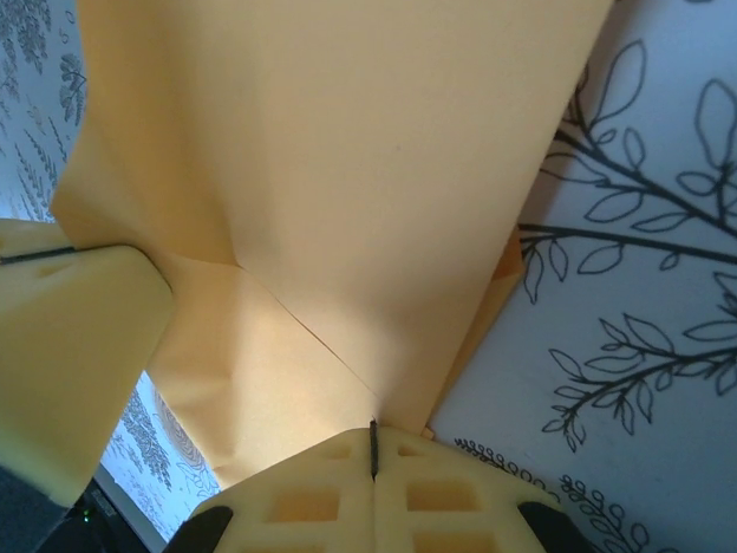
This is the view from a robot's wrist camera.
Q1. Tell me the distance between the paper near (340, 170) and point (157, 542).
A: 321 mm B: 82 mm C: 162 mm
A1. A

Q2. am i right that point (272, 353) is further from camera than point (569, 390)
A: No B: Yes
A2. B

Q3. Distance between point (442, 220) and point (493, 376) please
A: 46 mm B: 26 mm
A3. B

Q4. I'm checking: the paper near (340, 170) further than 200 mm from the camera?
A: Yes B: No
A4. B

